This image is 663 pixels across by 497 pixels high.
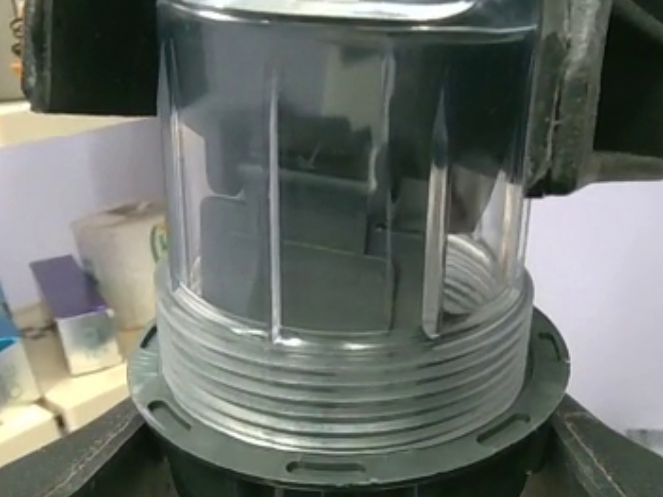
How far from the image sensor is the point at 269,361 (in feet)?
0.313

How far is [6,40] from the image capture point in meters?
0.578

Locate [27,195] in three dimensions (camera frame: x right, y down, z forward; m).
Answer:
(-0.338, -0.058, 0.854)

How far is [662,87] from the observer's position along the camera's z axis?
0.127 m

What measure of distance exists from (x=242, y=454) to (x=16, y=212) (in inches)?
33.32

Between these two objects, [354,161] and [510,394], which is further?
[510,394]

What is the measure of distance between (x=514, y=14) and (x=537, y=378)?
5.7 centimetres

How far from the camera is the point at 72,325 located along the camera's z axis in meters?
0.564

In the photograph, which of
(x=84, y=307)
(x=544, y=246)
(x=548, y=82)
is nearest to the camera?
(x=548, y=82)

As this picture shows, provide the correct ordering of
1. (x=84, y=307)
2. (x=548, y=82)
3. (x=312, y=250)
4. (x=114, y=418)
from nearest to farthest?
(x=548, y=82) → (x=312, y=250) → (x=114, y=418) → (x=84, y=307)

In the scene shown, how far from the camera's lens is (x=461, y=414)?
99mm

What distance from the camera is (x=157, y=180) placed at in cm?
79.3

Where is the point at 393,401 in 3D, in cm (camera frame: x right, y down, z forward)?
(0.8, 2.0, 9.5)

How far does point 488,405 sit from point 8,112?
1.474ft

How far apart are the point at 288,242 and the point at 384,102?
0.82 inches

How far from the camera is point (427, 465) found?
0.094m

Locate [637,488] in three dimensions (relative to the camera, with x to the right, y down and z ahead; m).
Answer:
(0.036, 0.028, 0.083)

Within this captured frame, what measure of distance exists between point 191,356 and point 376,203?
0.116 feet

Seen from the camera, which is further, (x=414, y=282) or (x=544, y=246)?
(x=544, y=246)

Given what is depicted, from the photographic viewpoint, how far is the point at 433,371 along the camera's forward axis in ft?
0.314

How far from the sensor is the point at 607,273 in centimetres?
73.6

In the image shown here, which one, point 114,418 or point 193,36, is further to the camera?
point 114,418
